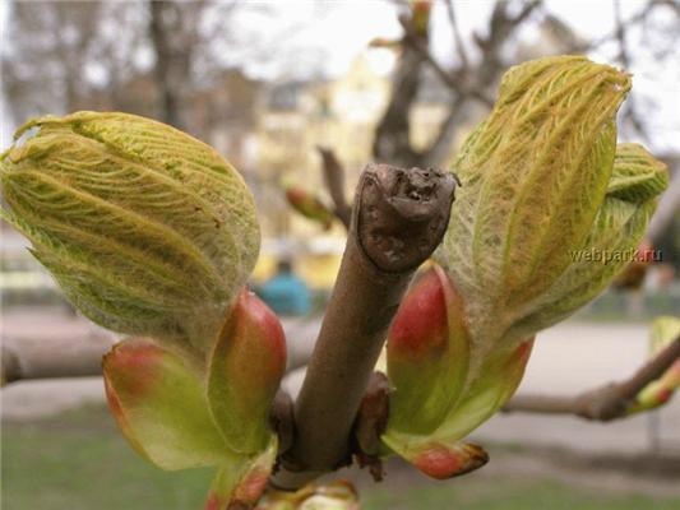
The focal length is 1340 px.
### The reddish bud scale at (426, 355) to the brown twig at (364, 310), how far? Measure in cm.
2.3 centimeters

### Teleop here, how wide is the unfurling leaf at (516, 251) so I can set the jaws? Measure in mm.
roughly 19 millimeters

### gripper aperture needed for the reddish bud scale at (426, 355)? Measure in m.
roughly 0.010 meters

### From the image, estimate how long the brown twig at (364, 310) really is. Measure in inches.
I'd put the brown twig at (364, 310) at 1.4 inches.

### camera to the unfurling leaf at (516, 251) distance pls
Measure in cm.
Close to 15.5 centimeters.

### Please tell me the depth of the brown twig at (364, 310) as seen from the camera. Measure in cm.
The camera is 14.4 centimeters from the brown twig at (364, 310).

